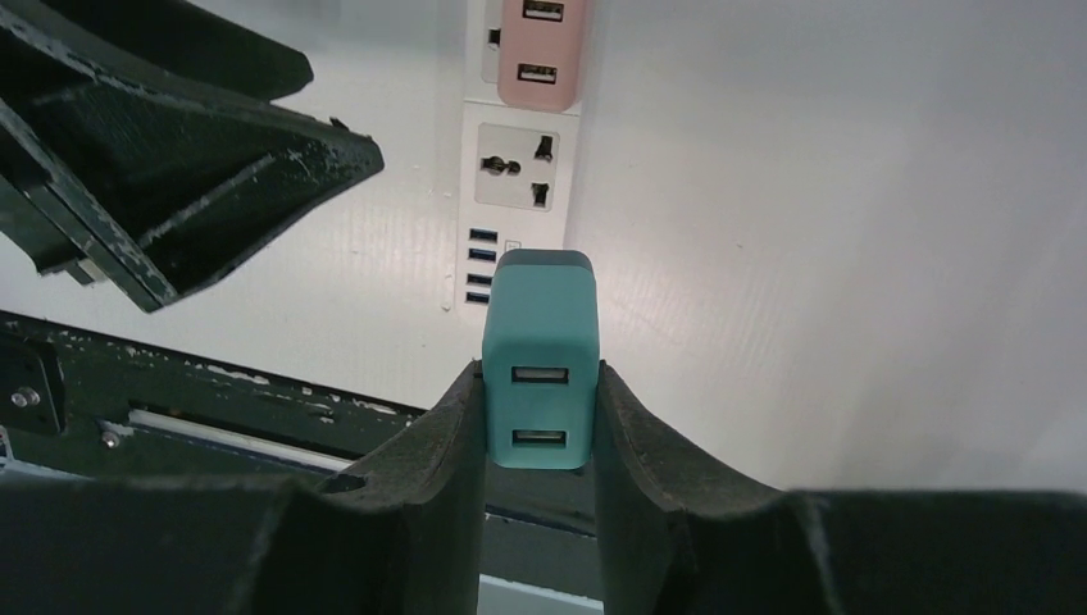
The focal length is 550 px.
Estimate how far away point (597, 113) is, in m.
0.25
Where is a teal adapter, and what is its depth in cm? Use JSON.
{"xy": [541, 333], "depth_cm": 11.7}
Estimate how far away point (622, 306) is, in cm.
28.8
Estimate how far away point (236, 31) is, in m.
0.21
